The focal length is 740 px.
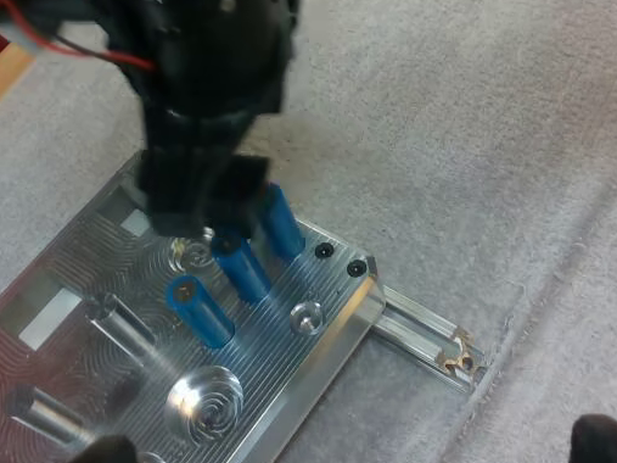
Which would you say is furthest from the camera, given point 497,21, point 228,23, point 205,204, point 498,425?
point 497,21

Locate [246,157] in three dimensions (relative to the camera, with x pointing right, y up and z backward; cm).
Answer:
(-2.9, 3.4, -34.6)

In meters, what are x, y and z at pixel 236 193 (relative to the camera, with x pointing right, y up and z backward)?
(-0.033, 0.017, -0.337)

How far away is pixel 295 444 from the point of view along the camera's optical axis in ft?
1.324

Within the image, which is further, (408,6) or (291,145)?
(408,6)

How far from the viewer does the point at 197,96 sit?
0.315 metres

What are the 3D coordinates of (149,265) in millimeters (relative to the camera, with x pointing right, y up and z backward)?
(-90, -19, -422)

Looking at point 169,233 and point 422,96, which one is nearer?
point 169,233

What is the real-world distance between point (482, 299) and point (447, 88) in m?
0.164

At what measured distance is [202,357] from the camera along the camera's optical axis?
0.381 meters

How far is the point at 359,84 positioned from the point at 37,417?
12.33 inches

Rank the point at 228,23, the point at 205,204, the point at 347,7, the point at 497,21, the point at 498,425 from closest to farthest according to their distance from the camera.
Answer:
the point at 228,23 → the point at 205,204 → the point at 498,425 → the point at 497,21 → the point at 347,7

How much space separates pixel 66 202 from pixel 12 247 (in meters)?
0.048

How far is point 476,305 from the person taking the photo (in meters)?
0.422

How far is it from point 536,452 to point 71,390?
24.1 cm

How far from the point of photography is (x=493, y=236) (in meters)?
0.442

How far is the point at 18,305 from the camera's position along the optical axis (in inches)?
17.19

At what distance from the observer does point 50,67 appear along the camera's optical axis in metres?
0.631

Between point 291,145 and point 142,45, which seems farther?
point 291,145

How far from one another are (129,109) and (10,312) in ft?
0.675

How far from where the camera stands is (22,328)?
1.445 ft

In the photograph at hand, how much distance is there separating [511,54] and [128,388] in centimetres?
33.6

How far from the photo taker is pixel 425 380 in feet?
1.328
